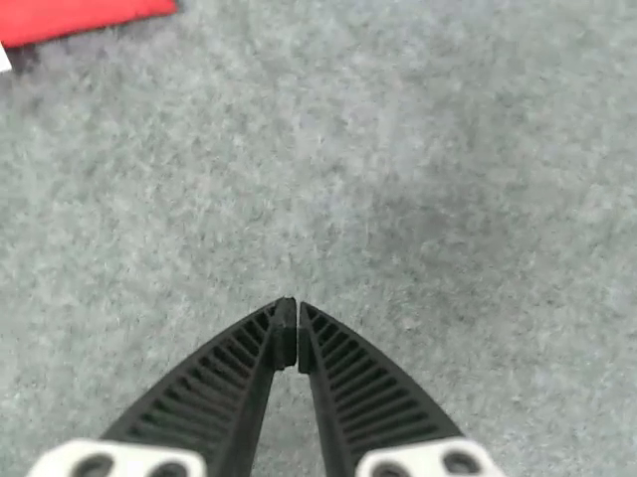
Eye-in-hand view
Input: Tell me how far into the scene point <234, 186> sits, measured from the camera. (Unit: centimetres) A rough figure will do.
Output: 23 centimetres
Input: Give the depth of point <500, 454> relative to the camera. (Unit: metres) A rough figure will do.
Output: 0.25 metres
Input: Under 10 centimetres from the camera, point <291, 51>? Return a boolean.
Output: False
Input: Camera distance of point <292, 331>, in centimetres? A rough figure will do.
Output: 12 centimetres
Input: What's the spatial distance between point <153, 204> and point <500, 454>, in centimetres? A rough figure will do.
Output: 23 centimetres
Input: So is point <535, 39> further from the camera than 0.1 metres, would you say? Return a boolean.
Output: True
